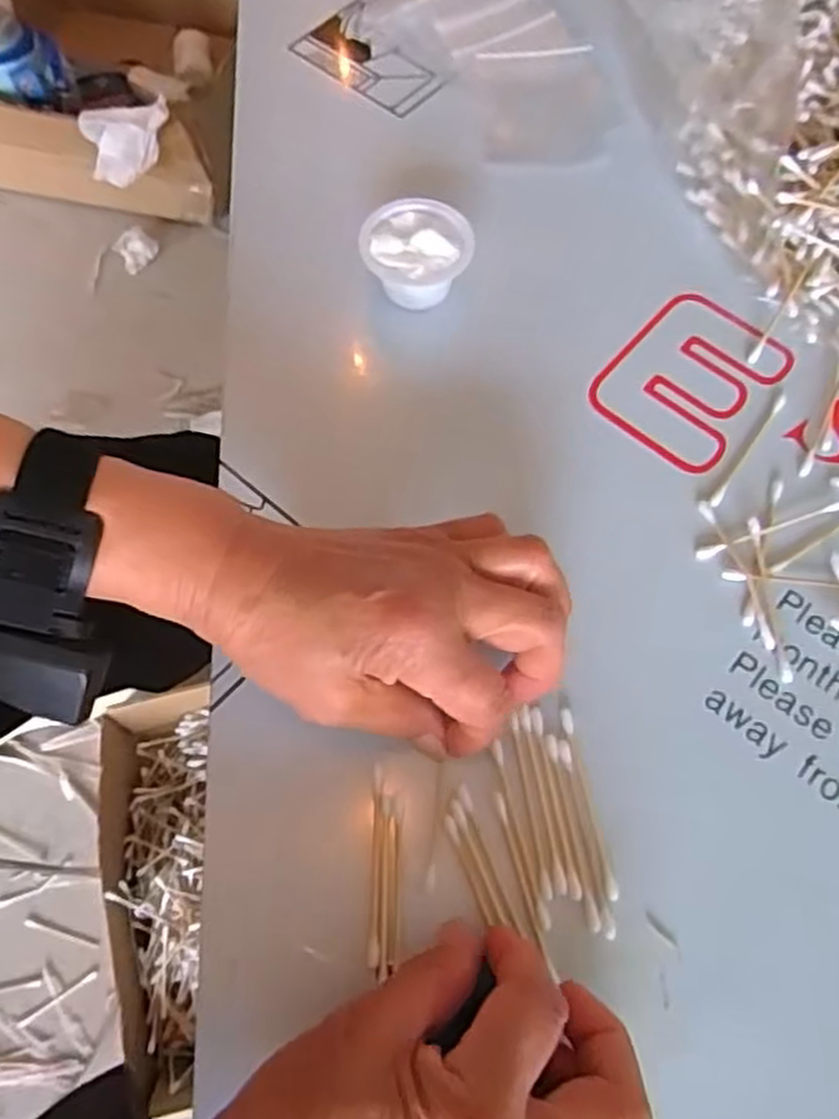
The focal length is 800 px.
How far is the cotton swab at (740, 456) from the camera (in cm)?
37.3
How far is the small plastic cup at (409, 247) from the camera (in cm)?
40.3
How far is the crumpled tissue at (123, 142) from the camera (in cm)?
94.2
